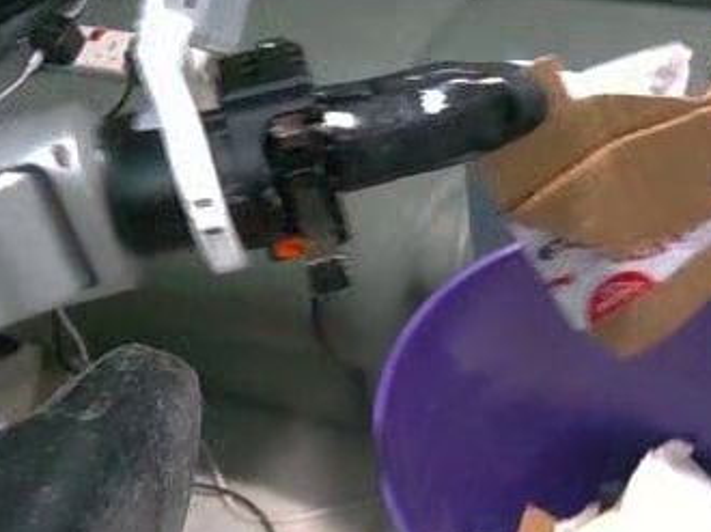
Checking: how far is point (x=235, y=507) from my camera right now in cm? 105.4
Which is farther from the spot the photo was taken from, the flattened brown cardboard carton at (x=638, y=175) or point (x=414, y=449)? point (x=414, y=449)
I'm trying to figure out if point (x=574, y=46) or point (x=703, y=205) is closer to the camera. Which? point (x=703, y=205)
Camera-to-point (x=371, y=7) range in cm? 103.3
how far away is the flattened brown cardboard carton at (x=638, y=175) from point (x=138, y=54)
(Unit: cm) 17.2
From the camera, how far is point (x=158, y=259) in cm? 29.4
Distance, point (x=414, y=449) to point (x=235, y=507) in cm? 61.3
